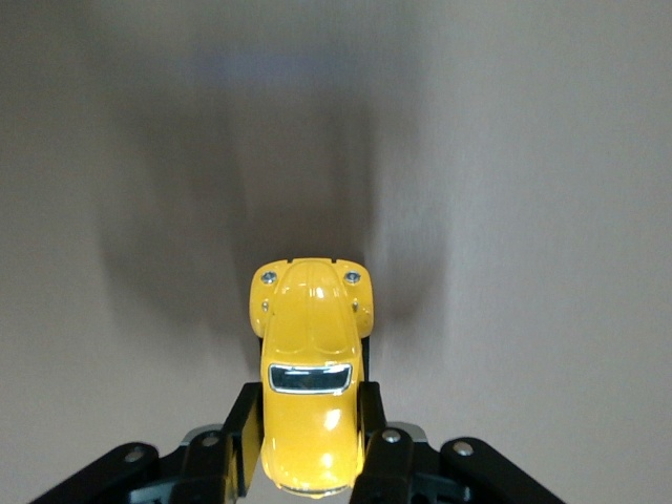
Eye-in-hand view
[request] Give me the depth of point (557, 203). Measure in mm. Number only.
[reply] 156
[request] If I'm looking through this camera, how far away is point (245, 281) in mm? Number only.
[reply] 164
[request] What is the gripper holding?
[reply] A yellow toy car
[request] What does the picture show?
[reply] A black gripper holds a small yellow toy car in front of a plain grey surface.
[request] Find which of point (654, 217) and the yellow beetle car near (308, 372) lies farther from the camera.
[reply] point (654, 217)
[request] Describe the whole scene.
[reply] A shiny yellow toy car with rounded fenders is held between two black gripper fingers fitted with metal screws. Behind it is a plain, smooth grey surface with soft, dark shadows and a faint bluish streak near the top. No other objects are in view.
